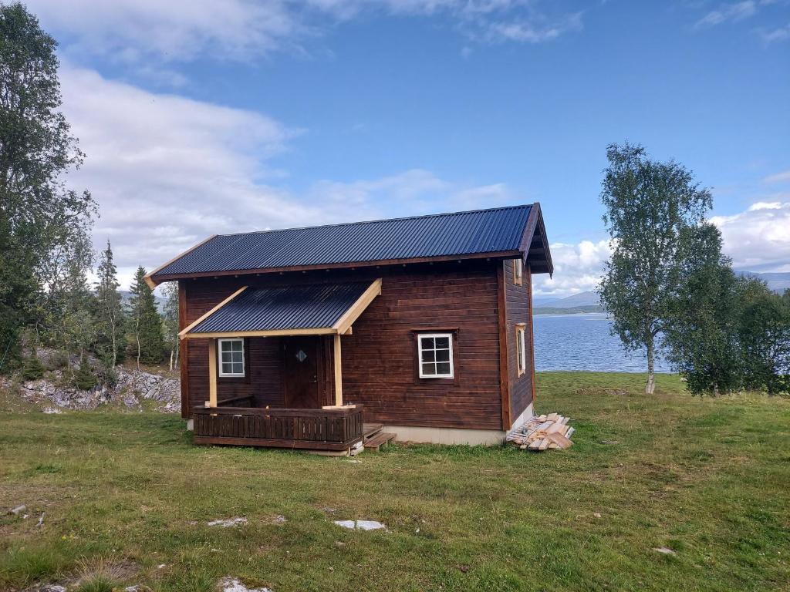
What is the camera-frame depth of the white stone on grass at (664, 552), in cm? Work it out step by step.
Opposite edges: (652, 549), (675, 554)
Physical size across the line of sight ≈ 28.5 cm
Size in the image = √((675 - 652)² + (554 - 549)²) = 24 px
Focal length ≈ 500 px
Distance from the camera = focal length · physical size / size in the image = 500 · 28.5 / 24 = 593.8 cm
